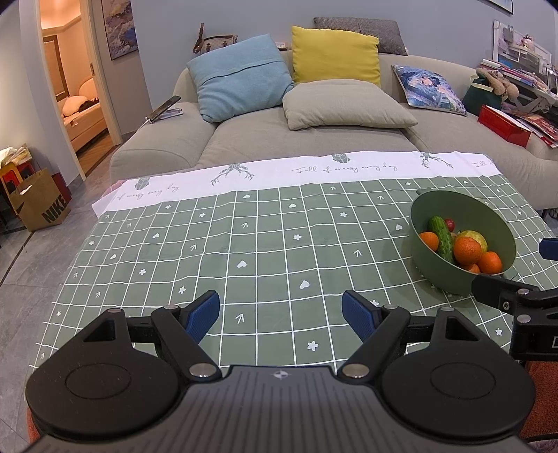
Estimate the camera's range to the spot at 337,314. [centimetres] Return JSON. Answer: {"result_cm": 33.9}
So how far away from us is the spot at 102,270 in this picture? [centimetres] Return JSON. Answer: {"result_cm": 43.4}
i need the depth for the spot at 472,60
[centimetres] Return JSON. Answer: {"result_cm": 110.8}
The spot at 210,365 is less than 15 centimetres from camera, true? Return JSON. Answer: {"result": true}
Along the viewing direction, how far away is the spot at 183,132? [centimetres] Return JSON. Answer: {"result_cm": 84.1}
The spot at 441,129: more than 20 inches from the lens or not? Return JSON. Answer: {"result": true}
